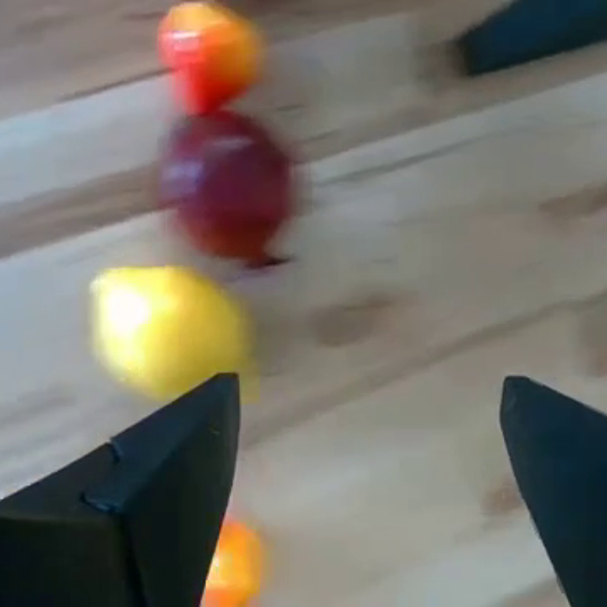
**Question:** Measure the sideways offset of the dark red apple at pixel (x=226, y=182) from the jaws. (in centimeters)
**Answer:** Left by 3.8 cm.

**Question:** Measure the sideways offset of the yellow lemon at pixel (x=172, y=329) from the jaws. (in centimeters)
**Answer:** Left by 5.7 cm.

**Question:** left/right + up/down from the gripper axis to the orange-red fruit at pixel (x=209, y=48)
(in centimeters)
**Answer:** Left by 4.4 cm / up by 7.4 cm.

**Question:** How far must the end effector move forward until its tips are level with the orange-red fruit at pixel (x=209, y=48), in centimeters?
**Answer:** 9.3 cm.

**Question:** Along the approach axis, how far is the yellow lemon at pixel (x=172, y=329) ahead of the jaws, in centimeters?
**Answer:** 6.6 cm.

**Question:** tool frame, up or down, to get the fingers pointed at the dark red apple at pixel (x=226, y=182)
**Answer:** Up.

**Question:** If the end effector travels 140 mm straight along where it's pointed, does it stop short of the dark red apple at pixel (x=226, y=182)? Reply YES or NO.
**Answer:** NO.

